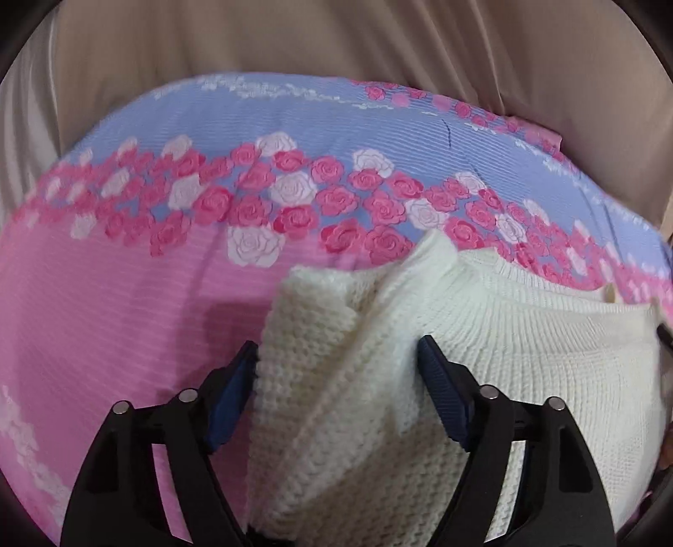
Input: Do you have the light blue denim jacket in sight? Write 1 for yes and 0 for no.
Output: 0
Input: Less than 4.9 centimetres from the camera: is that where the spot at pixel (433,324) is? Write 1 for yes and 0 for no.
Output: 0
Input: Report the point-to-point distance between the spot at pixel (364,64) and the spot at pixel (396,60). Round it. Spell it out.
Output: six centimetres
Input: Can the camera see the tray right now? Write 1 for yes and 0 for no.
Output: 0
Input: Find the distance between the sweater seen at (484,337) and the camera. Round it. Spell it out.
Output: twelve centimetres
